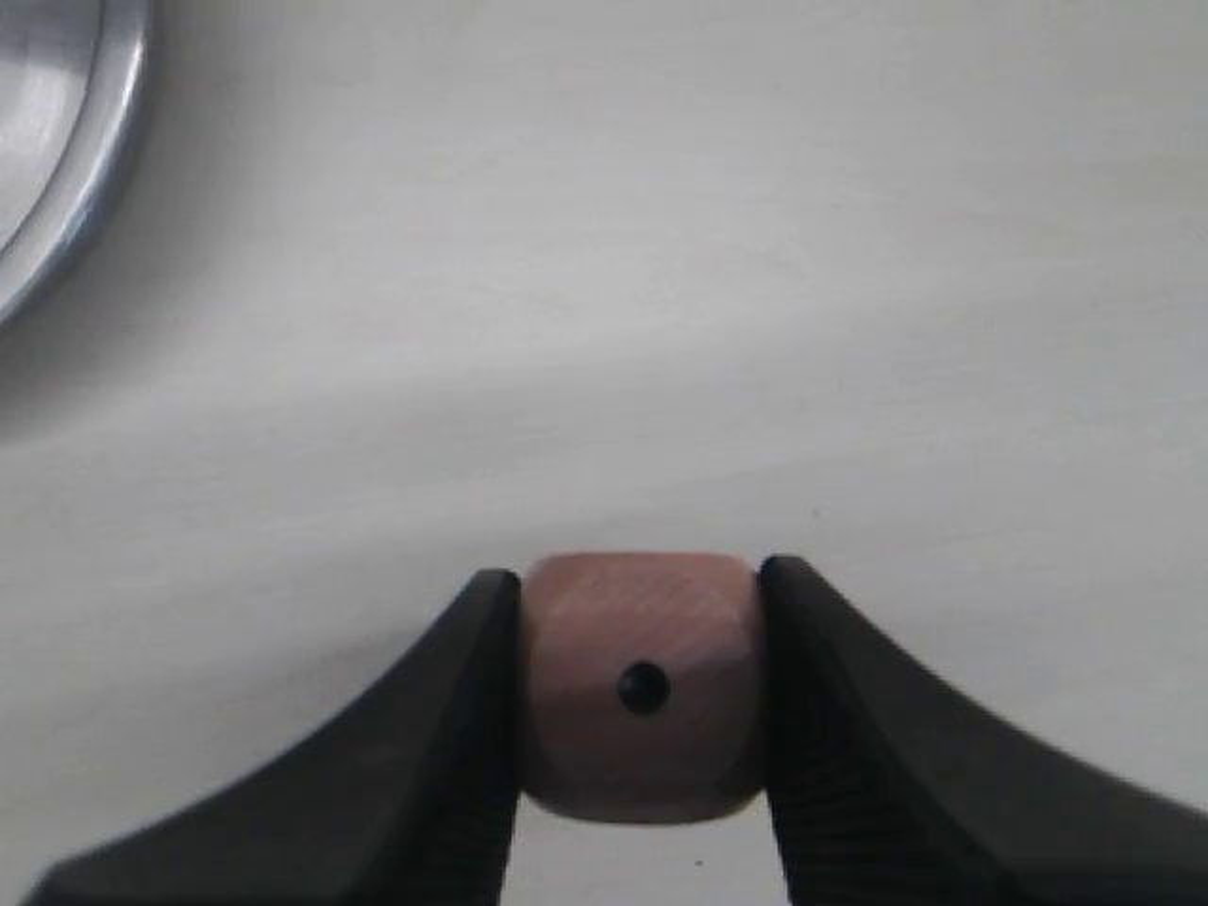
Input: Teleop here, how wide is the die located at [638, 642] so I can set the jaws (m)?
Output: Approximately 0.027 meters
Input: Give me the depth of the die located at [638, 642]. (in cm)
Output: Approximately 10.1 centimeters
